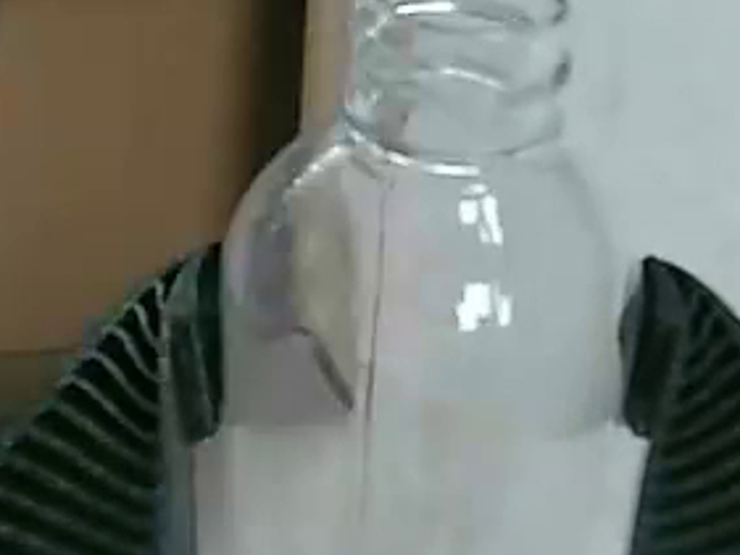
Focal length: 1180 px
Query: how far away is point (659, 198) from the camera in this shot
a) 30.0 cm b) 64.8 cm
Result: a)
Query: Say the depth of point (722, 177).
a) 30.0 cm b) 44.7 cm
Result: a)
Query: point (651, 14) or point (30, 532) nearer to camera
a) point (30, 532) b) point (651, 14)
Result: a)
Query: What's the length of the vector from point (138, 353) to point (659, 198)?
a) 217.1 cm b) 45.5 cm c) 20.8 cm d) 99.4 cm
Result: c)
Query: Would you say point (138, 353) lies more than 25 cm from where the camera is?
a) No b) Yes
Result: a)
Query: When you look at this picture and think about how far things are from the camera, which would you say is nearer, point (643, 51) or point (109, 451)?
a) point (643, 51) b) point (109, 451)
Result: b)
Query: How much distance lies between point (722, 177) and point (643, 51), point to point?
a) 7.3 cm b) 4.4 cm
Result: b)
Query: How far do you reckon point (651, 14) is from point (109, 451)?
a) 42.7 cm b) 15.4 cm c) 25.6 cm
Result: c)
